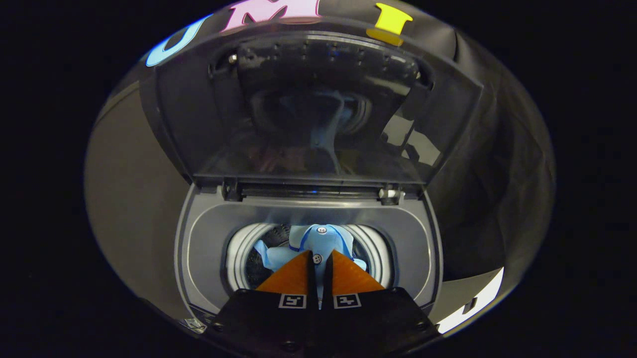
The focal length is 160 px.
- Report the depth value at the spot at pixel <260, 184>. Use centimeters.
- 20.6 cm
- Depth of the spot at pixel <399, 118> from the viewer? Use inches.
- 5.5 in
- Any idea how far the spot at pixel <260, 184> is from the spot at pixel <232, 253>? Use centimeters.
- 15.3 cm
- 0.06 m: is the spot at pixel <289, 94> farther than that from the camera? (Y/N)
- Y
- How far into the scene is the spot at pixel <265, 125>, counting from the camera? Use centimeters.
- 13.9 cm
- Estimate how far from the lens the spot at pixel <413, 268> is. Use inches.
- 7.3 in
